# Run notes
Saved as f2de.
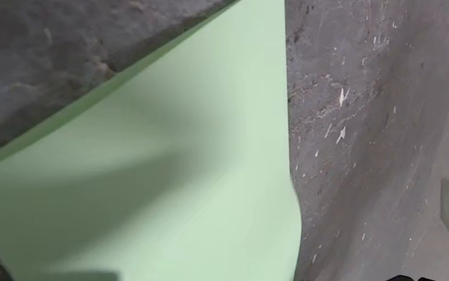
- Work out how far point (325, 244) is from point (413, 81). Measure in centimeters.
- 16.2 centimetres
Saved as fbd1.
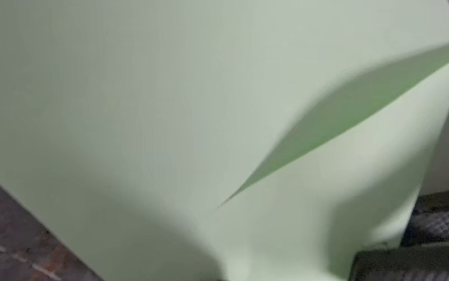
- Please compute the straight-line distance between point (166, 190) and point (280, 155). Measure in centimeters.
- 2.8 centimetres
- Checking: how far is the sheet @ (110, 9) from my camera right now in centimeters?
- 7.0 centimetres
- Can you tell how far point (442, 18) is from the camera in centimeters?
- 9.9 centimetres
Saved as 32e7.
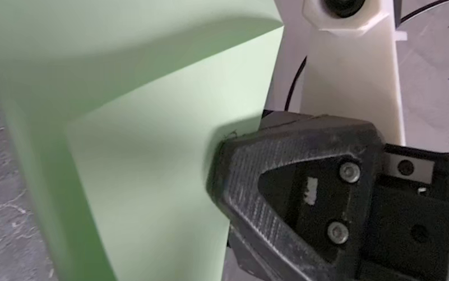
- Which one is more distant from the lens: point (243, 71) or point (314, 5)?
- point (314, 5)
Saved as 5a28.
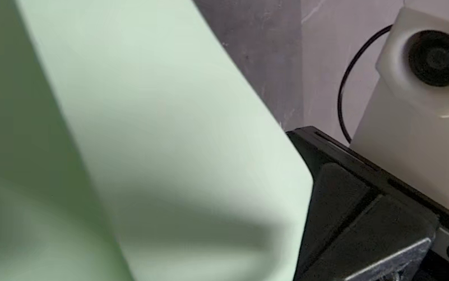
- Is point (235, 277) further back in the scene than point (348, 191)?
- no
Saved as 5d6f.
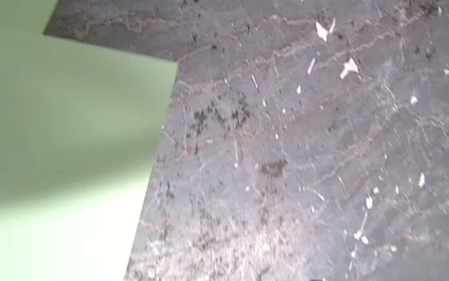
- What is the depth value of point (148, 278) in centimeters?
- 18.7 centimetres
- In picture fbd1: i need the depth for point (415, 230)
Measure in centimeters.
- 10.3 centimetres
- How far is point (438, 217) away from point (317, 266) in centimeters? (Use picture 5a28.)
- 6.5 centimetres
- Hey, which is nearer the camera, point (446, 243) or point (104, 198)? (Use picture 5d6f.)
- point (104, 198)
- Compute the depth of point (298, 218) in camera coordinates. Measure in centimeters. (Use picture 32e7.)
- 15.1 centimetres
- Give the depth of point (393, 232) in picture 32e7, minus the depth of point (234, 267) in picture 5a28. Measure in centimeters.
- 5.1 centimetres
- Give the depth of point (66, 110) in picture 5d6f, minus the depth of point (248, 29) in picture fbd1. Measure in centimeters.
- 7.8 centimetres
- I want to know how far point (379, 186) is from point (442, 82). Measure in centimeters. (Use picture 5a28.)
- 4.5 centimetres
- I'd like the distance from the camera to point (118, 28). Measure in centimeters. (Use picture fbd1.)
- 7.1 centimetres
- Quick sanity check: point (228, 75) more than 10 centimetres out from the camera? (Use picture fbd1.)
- no
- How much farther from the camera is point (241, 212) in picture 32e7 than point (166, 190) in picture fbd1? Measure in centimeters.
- 2.5 centimetres
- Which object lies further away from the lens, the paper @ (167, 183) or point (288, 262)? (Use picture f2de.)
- point (288, 262)
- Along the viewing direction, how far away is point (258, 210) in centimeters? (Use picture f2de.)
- 15.0 centimetres
